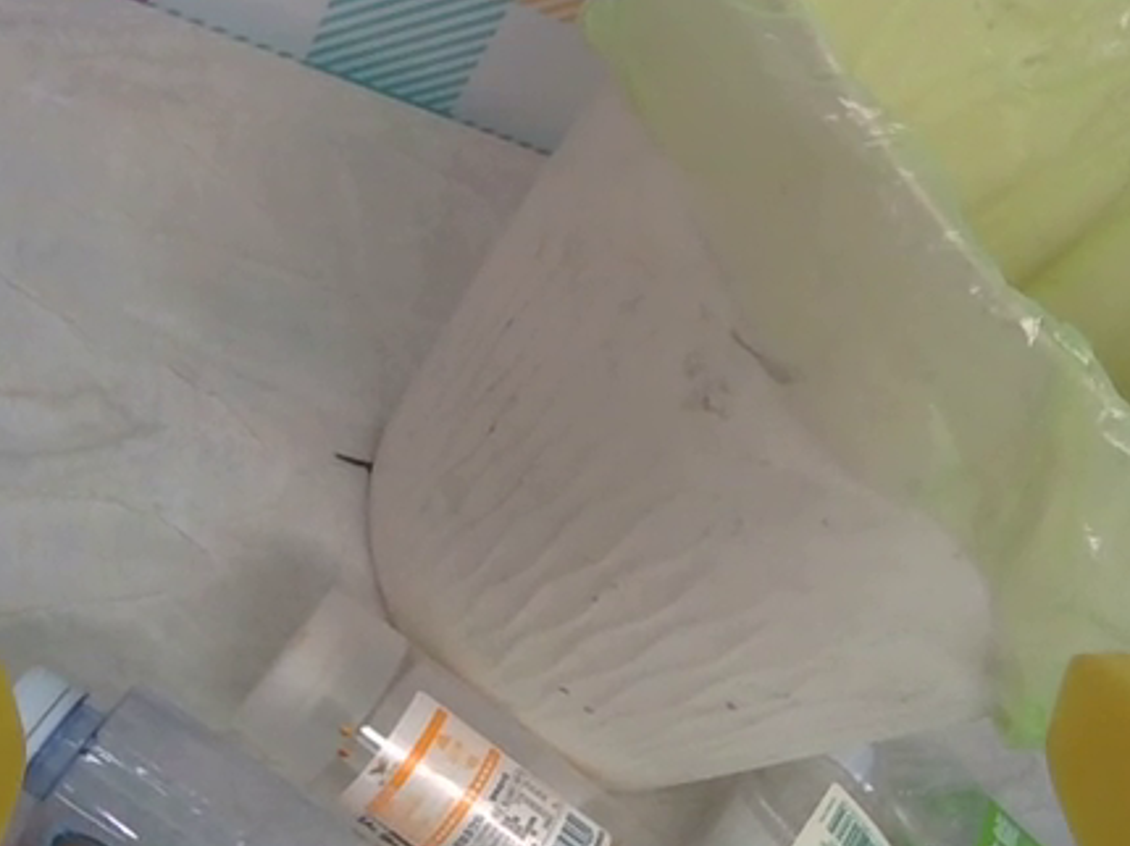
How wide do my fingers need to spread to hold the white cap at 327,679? 1.4 inches
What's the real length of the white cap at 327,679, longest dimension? 2.3 inches
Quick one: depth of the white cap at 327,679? 13.5 inches
